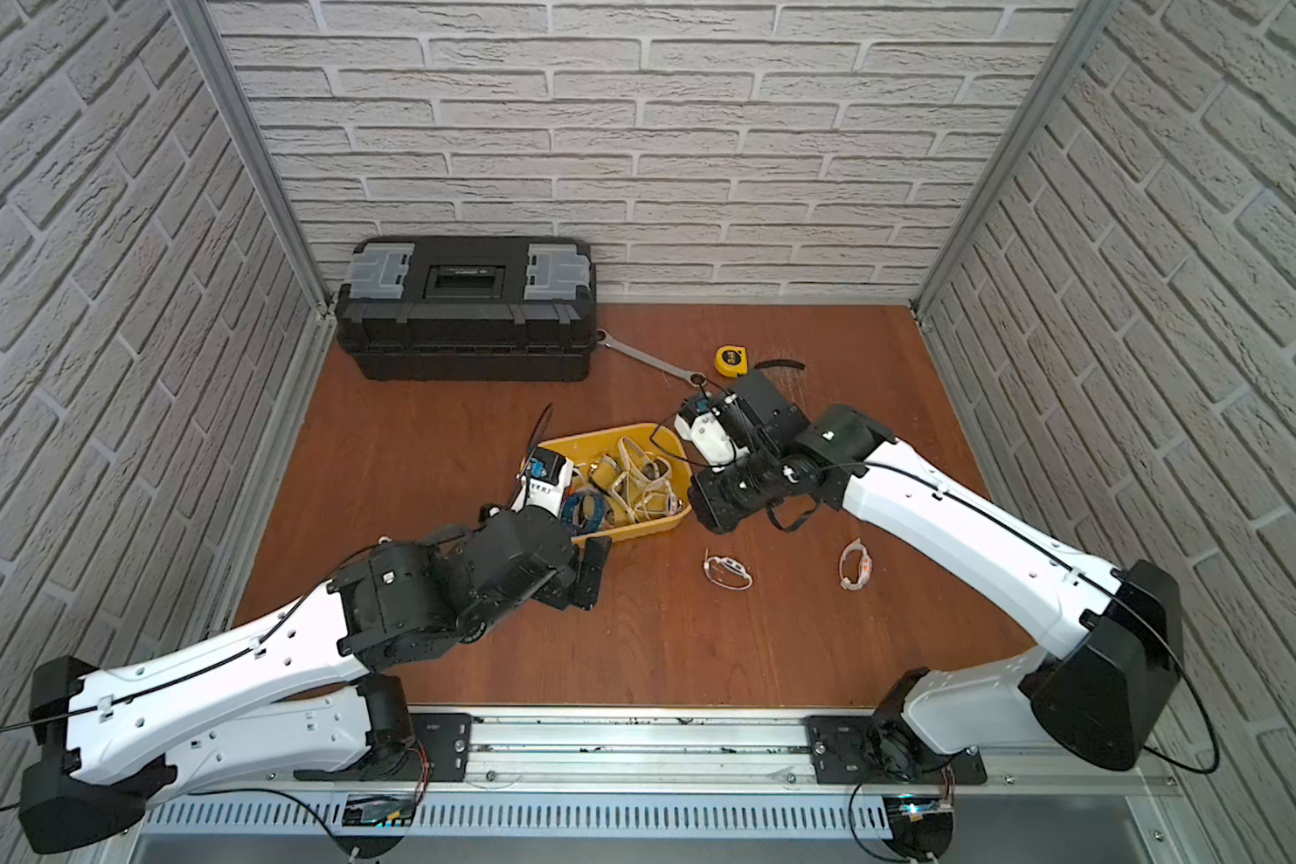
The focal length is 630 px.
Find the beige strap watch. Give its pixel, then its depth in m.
(646, 478), 0.954 m
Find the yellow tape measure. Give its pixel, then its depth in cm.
(731, 360), 111.0 cm
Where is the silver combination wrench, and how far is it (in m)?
(605, 338), 1.162 m
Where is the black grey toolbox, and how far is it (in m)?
(435, 307), 0.978 m
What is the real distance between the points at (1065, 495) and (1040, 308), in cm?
27.5
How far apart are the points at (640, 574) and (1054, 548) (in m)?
0.543
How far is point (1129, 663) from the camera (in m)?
0.398
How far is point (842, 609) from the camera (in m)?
0.867
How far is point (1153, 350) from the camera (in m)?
0.756
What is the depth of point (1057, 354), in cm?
91.4
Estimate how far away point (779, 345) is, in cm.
116.8
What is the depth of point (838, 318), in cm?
121.8
